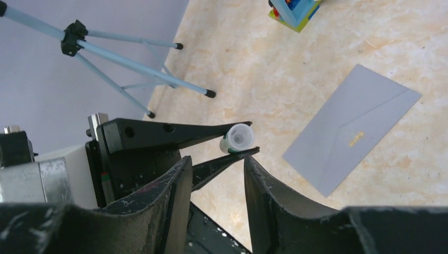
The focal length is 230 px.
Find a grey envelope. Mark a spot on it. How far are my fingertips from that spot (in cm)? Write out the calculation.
Where the fingertips would meet: pixel (218, 160), depth ≈ 14.9 cm
Grey envelope: pixel (369, 102), depth ≈ 38.9 cm
Ahead = object depth - fingertip depth = 38.9 - 14.9 = 24.0 cm
Right of the fingertips ≈ 25.4 cm
Down from the fingertips ≈ -6.4 cm
Total distance = √(ahead² + right² + down²) = √(24.0² + 25.4² + (-6.4)²) = 35.5 cm
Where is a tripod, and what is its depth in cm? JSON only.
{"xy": [70, 36], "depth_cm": 42.3}
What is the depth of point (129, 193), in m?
0.15
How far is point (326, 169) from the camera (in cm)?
40.9
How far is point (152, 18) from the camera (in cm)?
70.0
